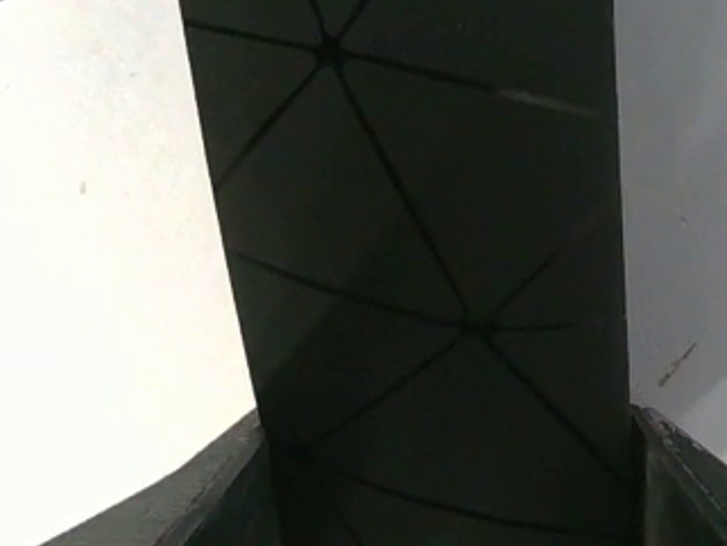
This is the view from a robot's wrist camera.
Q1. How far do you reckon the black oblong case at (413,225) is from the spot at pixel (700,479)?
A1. 0.048 m

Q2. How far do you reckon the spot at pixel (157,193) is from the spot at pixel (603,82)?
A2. 0.107 m

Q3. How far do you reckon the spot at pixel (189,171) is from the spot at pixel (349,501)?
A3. 0.082 m

